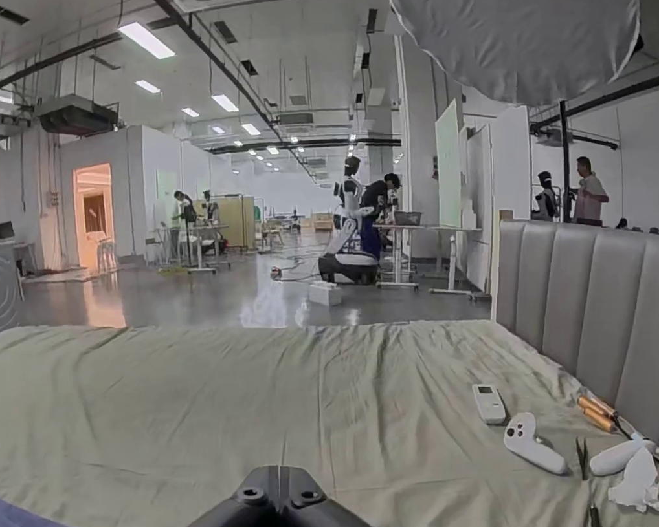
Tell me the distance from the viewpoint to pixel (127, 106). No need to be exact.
Looks like 6.9 meters.

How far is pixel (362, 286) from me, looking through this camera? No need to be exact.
That's 4.4 meters.

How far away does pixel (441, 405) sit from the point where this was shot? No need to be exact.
I'd estimate 0.7 meters.

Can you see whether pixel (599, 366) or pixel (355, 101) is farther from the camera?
That would be pixel (355, 101).

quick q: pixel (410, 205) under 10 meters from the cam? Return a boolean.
True

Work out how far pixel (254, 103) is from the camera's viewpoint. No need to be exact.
I'd estimate 7.4 meters.

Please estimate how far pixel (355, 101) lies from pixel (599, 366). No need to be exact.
Looks like 7.7 meters.

